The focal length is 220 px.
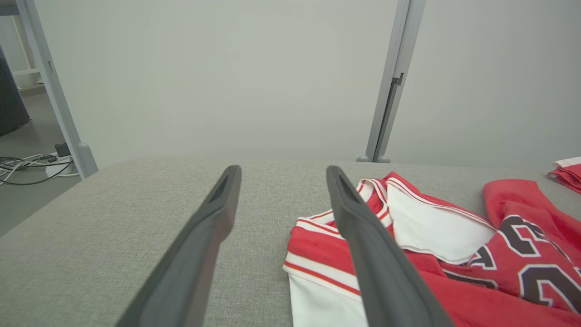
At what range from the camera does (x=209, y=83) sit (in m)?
0.660

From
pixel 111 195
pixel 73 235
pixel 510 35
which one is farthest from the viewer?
pixel 510 35

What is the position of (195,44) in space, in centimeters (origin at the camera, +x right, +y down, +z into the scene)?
(-26.5, -31.2, 61.2)

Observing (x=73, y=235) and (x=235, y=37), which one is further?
(x=235, y=37)

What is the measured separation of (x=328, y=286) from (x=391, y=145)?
64.4cm

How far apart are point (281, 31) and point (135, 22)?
40.2cm

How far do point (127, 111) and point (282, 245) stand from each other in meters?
0.750

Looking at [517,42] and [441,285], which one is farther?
[517,42]

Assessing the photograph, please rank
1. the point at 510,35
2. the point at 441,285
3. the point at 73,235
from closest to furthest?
the point at 441,285
the point at 73,235
the point at 510,35

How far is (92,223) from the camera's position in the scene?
0.266m

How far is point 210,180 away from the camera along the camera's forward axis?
0.357 meters

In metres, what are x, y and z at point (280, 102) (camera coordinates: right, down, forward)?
(-0.030, -0.164, 0.678)

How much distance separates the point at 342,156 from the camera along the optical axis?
74.8 cm

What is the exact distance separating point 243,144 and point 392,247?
71.1 centimetres

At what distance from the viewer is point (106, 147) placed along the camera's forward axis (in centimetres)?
78.2

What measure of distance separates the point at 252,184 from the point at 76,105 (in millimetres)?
782

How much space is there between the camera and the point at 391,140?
728 mm

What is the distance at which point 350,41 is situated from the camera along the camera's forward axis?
1.950 ft

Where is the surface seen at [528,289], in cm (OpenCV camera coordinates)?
(20.0, 11.2, 17.2)

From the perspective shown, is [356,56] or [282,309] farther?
[356,56]

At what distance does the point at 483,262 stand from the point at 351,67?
0.559 meters

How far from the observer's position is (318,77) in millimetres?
640

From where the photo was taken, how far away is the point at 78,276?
0.201 metres
